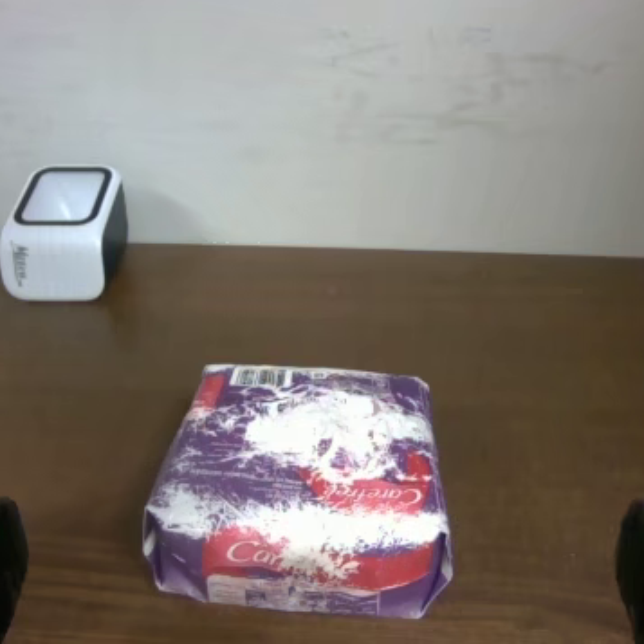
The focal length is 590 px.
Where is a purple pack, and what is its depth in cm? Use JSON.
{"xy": [294, 520], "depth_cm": 24.0}
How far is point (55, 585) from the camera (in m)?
0.275
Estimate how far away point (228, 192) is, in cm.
61.0
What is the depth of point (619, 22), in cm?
51.0
